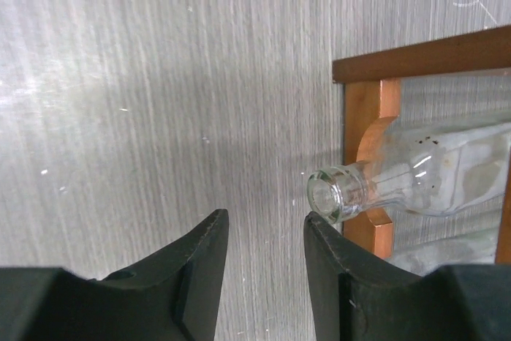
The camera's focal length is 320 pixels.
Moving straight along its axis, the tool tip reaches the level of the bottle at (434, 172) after 40 millimetres.
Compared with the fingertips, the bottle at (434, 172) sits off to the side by 100 millimetres to the right.
